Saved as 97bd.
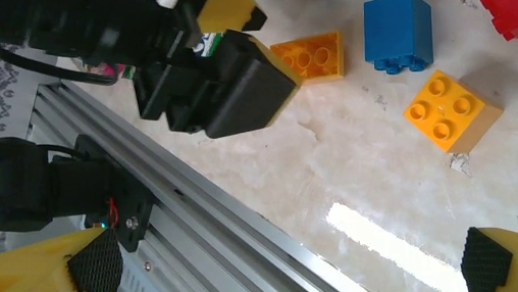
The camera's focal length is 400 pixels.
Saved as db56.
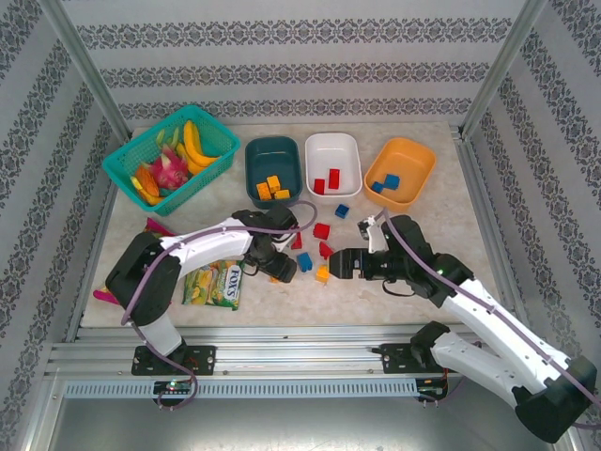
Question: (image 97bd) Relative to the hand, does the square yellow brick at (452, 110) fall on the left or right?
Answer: I'm going with right.

